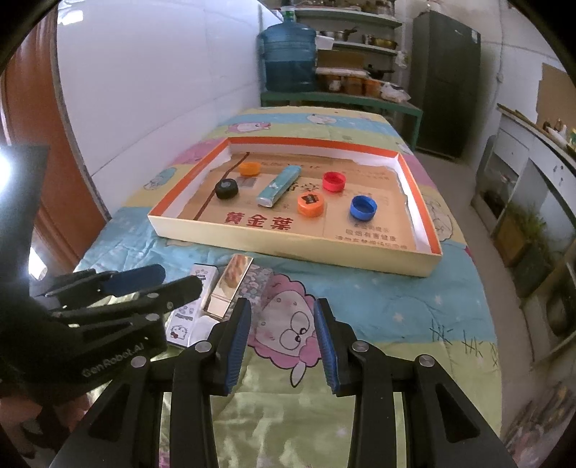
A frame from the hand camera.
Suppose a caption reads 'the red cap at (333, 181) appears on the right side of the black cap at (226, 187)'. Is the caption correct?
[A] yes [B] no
[A]
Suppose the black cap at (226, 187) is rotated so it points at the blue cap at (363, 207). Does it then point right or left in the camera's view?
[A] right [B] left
[A]
